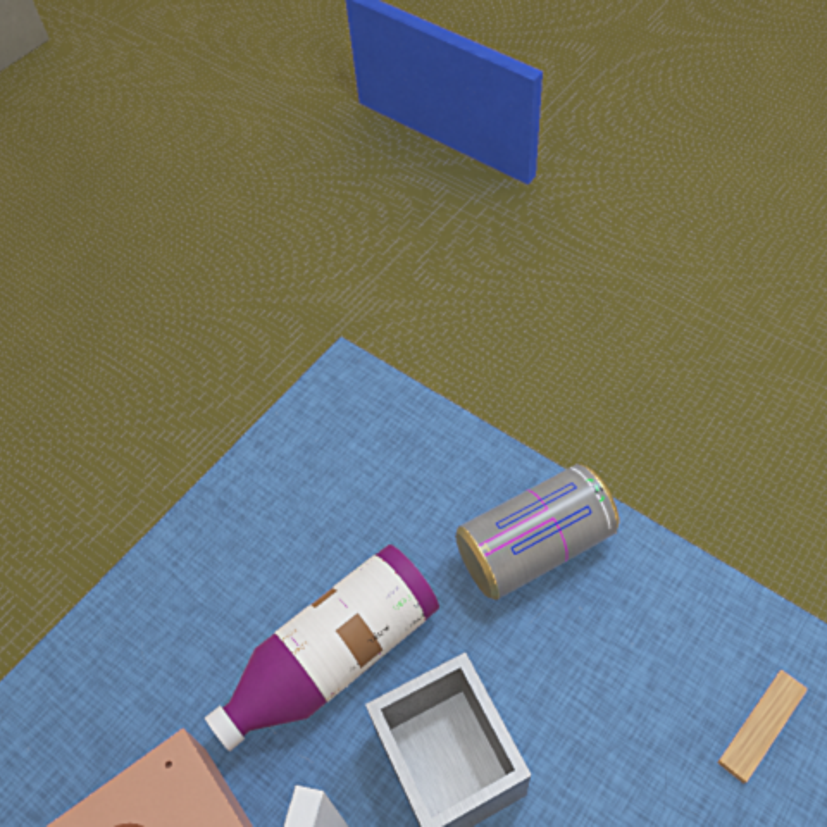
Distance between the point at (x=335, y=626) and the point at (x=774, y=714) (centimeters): 33.8
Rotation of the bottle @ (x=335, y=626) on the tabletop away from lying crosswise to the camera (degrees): 39
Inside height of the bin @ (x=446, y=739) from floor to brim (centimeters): 6.2
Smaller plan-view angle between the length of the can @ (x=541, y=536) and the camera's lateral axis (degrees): 28
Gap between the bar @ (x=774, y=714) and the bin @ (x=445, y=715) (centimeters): 14.5
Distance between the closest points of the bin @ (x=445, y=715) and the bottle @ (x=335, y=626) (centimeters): 3.2
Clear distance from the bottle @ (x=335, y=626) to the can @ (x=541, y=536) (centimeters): 4.0
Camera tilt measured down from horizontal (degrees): 57
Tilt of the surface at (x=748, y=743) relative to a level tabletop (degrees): 0
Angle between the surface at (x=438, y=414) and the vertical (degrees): 90
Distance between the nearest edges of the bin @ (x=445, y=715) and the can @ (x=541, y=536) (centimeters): 6.1
